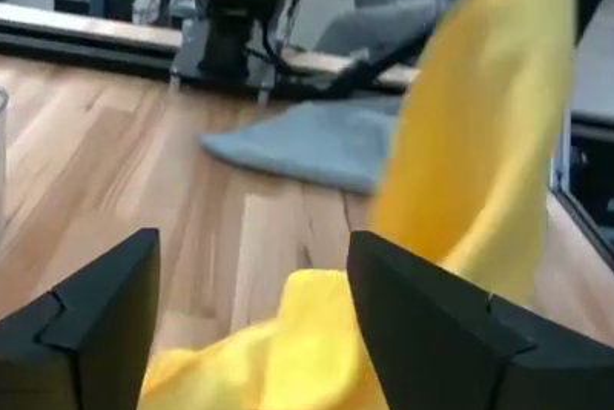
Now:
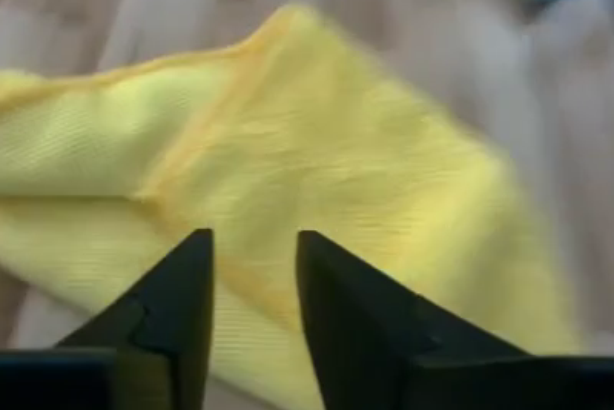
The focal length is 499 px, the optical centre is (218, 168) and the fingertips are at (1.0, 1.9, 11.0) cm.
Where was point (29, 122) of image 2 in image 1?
[191, 383]
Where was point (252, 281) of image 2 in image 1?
out of view
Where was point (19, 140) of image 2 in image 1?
[188, 396]
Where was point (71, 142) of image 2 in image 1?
[214, 390]
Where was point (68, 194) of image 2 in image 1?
out of view
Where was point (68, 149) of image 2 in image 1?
[214, 395]
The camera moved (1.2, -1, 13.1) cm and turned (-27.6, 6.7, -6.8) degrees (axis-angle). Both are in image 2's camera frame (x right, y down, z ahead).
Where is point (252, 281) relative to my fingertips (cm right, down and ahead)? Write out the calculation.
In image 1: out of view, so can't triangulate
Depth ≈ 16.2 cm
Right of the camera = (x − centre x) × depth / focal length = (252 − 218) × 16.2 / 499 = 1.1 cm
Down from the camera = (y − centre y) × depth / focal length = (281 − 168) × 16.2 / 499 = 3.7 cm
From the fingertips = (right, down, depth) − fingertips = (1.1, 3.7, 16.2) − (1.0, 1.9, 11.0) = (0.1, 1.8, 5.2) cm
If I closed now, would that point be between the fingertips? no
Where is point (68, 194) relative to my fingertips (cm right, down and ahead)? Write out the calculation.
In image 1: out of view, so can't triangulate
Depth ≈ 15.9 cm
Right of the camera = (x − centre x) × depth / focal length = (68 − 218) × 15.9 / 499 = -4.8 cm
Down from the camera = (y − centre y) × depth / focal length = (194 − 168) × 15.9 / 499 = 0.8 cm
From the fingertips = (right, down, depth) − fingertips = (-4.8, 0.8, 15.9) − (1.0, 1.9, 11.0) = (-5.8, -1.1, 4.9) cm
If I closed now, would that point be between the fingertips? no
